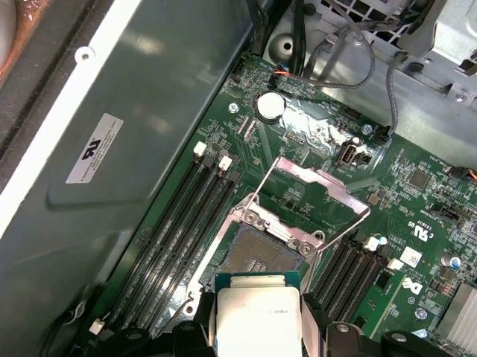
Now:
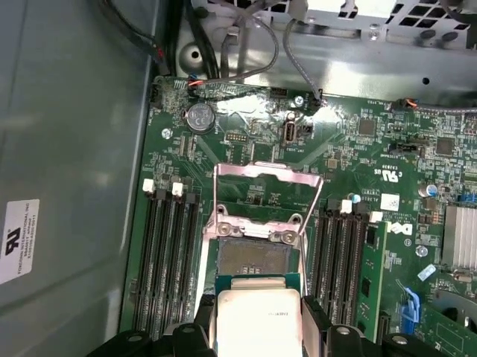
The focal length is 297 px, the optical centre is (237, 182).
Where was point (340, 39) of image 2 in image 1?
[427, 87]
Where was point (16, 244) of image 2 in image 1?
[92, 153]
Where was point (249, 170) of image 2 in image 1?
[306, 174]
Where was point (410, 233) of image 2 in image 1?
[417, 292]
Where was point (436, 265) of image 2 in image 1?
[428, 332]
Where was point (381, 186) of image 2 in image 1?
[408, 239]
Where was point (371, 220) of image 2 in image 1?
[390, 266]
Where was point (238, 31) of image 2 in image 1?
[336, 41]
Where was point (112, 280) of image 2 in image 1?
[131, 221]
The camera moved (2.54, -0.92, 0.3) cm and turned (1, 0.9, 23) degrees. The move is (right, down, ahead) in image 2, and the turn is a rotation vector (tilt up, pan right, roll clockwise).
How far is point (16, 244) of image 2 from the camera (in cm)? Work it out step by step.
Same point in image 1: (92, 153)
Lens distortion: small
Corrected for the turn = (92, 153) rotated by (-1, -0.9, -23) degrees = (87, 218)
Disparity in x = 87 - 16 = 71 px
Pixels from centre = 87 - 237 = -150 px
Depth = (focal length * move right - pixels from centre * move ahead) / disparity = (297 * 2.54 - (-150) * 0.3) / 71 = (754.38 - (-45)) / 71 = 799.38 / 71 = 11.3 cm
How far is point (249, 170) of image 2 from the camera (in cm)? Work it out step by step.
Same point in image 1: (306, 174)
Lens distortion: small
Corrected for the turn = (306, 174) rotated by (-1, -0.9, -23) degrees = (294, 154)
Disparity in x = 294 - 249 = 45 px
Pixels from centre = 294 - 237 = 57 px
Depth = (focal length * move right - pixels from centre * move ahead) / disparity = (297 * 2.54 - 57 * 0.3) / 45 = (754.38 - 17.1) / 45 = 737.28 / 45 = 16.4 cm
